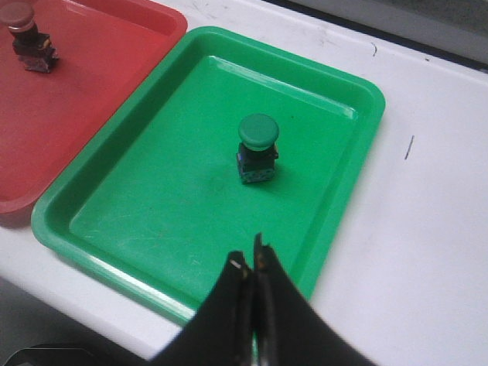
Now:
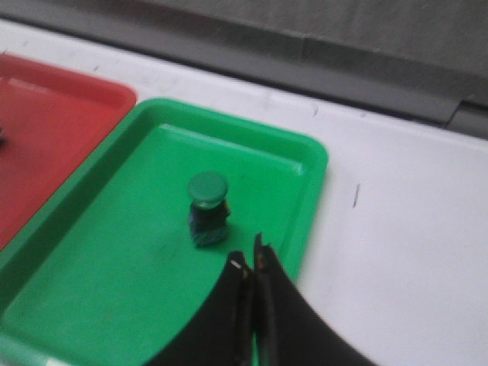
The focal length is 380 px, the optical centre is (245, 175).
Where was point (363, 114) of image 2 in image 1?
[426, 58]
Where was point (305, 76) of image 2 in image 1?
[368, 11]
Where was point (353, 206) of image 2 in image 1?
[405, 158]
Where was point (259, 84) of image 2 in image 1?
[316, 16]
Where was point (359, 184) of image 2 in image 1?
[412, 134]
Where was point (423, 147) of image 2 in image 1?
[486, 100]
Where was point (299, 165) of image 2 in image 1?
[352, 110]
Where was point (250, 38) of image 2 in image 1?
out of view
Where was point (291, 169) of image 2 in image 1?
[343, 114]
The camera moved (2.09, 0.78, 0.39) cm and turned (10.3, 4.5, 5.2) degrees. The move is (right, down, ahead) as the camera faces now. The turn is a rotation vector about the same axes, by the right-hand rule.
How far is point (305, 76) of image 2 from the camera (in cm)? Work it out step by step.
Same point in image 1: (368, 11)
Lens distortion: small
Corrected for the turn = (368, 11) rotated by (-10.3, -4.5, -5.2) degrees = (318, 81)
Disparity in x = 318 - 305 = 13 px
Pixels from centre = 318 - 245 = 73 px
Depth = (focal length * move right - pixels from centre * move ahead) / disparity = (380 * 2.09 - 73 * 0.39) / 13 = (794.2 - 28.47) / 13 = 765.73 / 13 = 58.9 cm
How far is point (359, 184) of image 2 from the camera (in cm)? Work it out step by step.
Same point in image 1: (412, 134)
Lens distortion: small
Corrected for the turn = (412, 134) rotated by (-10.3, -4.5, -5.2) degrees = (375, 190)
Disparity in x = 375 - 359 = 16 px
Pixels from centre = 375 - 245 = 130 px
Depth = (focal length * move right - pixels from centre * move ahead) / disparity = (380 * 2.09 - 130 * 0.39) / 16 = (794.2 - 50.7) / 16 = 743.5 / 16 = 46.5 cm
